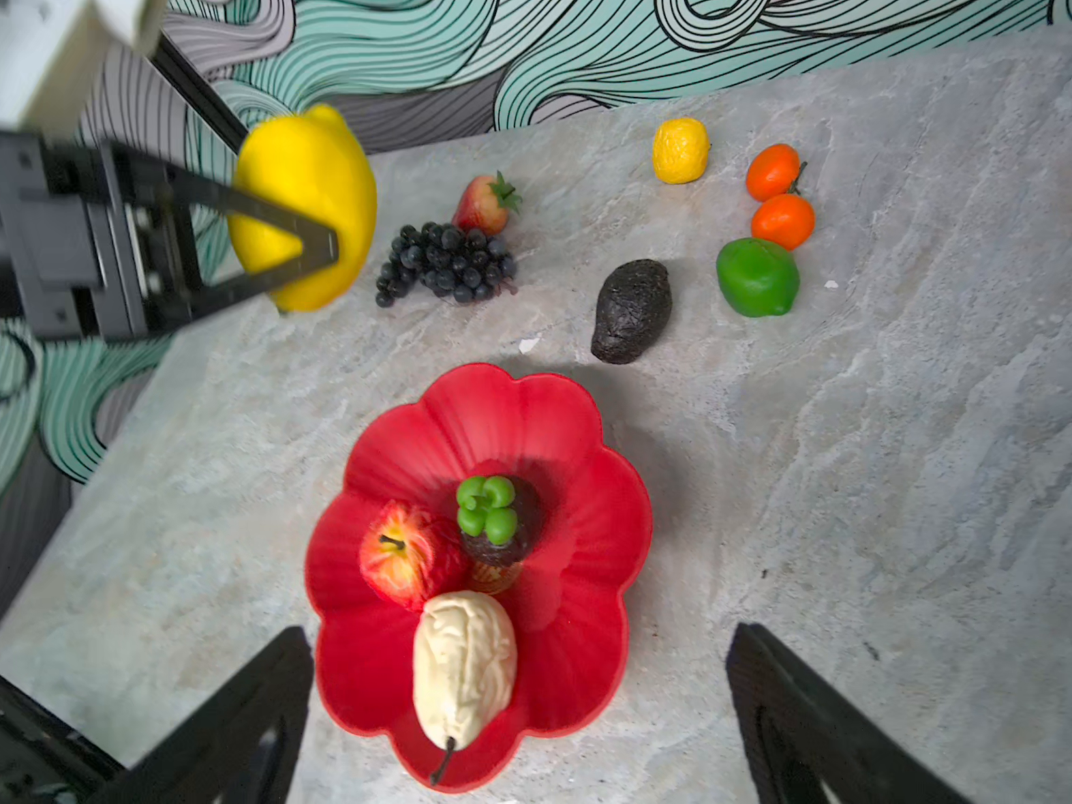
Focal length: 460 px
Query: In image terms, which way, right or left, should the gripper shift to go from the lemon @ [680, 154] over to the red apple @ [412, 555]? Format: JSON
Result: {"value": "left"}
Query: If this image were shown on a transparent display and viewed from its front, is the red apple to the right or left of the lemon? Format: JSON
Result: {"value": "left"}
